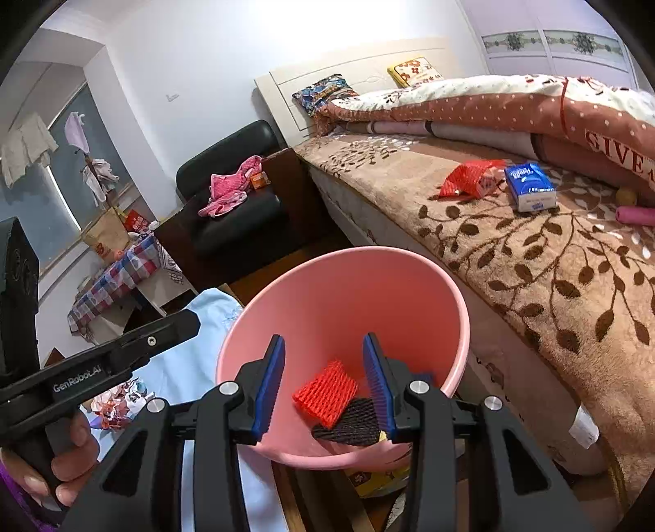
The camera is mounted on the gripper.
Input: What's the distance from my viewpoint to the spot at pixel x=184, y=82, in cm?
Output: I'd estimate 125.9 centimetres.
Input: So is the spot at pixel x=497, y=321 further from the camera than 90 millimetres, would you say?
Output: Yes
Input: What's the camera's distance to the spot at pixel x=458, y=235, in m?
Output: Maybe 0.269 metres.
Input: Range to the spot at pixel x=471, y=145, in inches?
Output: Around 16.5 inches.
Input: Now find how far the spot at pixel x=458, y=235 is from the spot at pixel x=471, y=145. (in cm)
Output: Best guess: 31.8 centimetres.
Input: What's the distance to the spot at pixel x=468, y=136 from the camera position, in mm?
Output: Roughly 414 millimetres from the viewpoint.
